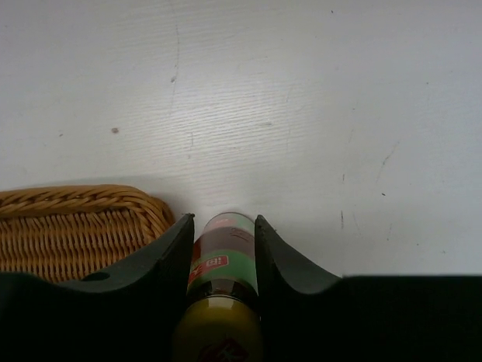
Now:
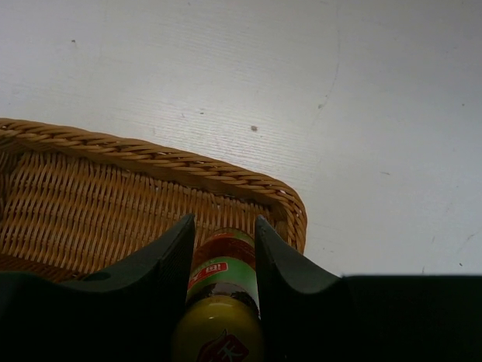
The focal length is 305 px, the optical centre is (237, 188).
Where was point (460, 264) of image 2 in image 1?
[383, 194]
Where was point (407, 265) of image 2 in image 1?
[323, 214]
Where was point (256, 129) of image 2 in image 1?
[117, 130]
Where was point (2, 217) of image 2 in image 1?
out of view
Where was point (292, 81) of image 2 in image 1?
[136, 65]
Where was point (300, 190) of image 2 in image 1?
[181, 176]
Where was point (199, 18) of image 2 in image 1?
[22, 37]
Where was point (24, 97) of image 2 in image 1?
out of view
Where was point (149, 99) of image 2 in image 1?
[8, 140]
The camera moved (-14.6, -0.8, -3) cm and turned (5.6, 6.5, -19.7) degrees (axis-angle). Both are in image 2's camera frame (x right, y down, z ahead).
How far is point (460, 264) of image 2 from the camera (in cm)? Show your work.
In image 1: (383, 194)
Lens distortion: small
With the camera's turn undone = (383, 194) rotated by (-5.6, -6.5, 19.7) degrees = (330, 264)
Shift in x = 330 - 460 = -130 px
Pixels from centre = 330 - 237 = 93 px
Depth = (focal length × move right - pixels from centre × move ahead) / shift = (305 × (-14.6) - 93 × (-3)) / (-130) = (-4453 - (-279)) / (-130) = -4174 / (-130) = 32.1 cm
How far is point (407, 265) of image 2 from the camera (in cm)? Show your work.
In image 1: (323, 214)
Lens distortion: small
With the camera's turn undone = (323, 214) rotated by (-5.6, -6.5, 19.7) degrees = (270, 265)
Shift in x = 270 - 407 = -137 px
Pixels from centre = 270 - 237 = 33 px
Depth = (focal length × move right - pixels from centre × move ahead) / shift = (305 × (-14.6) - 33 × (-3)) / (-137) = (-4453 - (-99)) / (-137) = -4354 / (-137) = 31.8 cm
